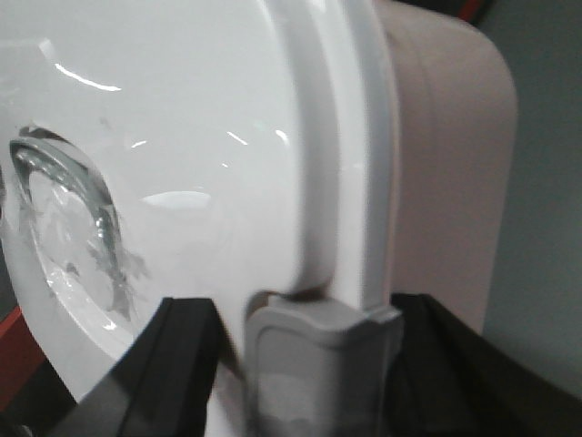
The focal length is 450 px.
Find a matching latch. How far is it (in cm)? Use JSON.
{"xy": [318, 356], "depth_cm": 8.0}
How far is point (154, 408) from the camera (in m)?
0.071
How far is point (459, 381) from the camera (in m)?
0.081
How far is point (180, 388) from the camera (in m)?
0.076
